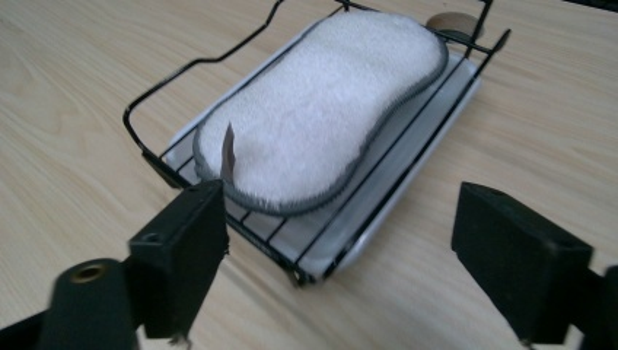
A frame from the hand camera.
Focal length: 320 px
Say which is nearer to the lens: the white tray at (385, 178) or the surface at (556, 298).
The surface at (556, 298), it seems.
